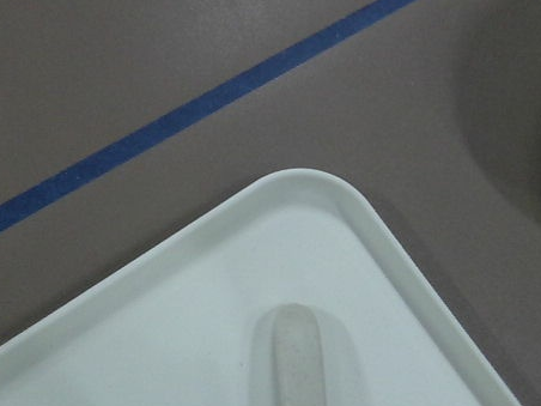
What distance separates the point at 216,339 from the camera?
0.702 ft

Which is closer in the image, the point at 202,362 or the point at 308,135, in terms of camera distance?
the point at 202,362

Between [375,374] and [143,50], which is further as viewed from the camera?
[143,50]

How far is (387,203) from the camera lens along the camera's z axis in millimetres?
236

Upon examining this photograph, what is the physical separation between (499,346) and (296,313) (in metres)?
0.085

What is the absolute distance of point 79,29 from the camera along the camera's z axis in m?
0.244

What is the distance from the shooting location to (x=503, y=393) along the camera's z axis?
210 mm

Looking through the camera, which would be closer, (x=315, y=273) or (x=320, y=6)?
(x=315, y=273)

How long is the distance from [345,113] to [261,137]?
0.128ft

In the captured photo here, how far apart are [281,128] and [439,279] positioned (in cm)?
9.2

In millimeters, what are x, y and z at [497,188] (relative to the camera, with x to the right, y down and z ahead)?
(99, -6, 242)

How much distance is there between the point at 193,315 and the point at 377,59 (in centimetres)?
13.9

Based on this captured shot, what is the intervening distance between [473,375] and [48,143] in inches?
7.63

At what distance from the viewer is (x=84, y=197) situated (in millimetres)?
225

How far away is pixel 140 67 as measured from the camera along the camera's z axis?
242 mm

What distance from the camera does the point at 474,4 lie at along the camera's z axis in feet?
0.869

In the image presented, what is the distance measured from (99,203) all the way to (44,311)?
4.7 centimetres

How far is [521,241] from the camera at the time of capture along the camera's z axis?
23.6 cm

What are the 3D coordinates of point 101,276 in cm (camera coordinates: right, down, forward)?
(-6.6, 2.8, 21.8)

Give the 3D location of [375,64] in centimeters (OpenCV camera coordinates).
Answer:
(4.7, -6.3, 25.2)

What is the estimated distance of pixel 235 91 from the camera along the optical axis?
243mm
